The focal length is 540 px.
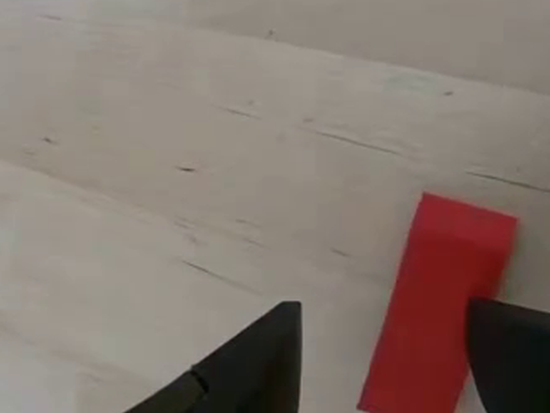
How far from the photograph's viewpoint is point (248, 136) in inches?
4.98

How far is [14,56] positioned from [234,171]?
0.07 metres

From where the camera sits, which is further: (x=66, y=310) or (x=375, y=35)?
(x=66, y=310)

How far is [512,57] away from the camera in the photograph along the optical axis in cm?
9.9

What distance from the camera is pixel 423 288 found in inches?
4.23

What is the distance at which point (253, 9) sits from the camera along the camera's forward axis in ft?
0.40

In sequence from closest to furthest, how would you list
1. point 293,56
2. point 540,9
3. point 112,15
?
1. point 540,9
2. point 293,56
3. point 112,15

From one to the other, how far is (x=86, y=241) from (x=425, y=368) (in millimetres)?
96

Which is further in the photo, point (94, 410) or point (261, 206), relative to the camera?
point (94, 410)

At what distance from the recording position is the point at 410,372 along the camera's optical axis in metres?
0.11

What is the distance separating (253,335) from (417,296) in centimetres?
3.9

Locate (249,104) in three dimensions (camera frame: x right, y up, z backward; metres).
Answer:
(-0.005, 0.023, -0.125)

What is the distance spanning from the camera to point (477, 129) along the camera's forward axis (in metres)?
0.10

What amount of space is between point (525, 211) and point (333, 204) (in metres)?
0.04

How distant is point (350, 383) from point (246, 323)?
29 mm

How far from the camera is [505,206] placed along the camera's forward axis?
0.10 metres

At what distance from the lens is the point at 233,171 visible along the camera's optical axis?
5.09 inches

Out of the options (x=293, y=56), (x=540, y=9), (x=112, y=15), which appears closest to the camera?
(x=540, y=9)

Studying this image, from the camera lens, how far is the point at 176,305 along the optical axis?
0.462 feet

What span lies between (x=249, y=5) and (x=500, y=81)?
0.187ft

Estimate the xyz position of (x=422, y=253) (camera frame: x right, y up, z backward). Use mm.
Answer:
(30, -10, -108)

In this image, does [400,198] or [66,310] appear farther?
[66,310]

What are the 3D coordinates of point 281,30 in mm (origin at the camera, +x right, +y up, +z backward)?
(2, 38, -120)
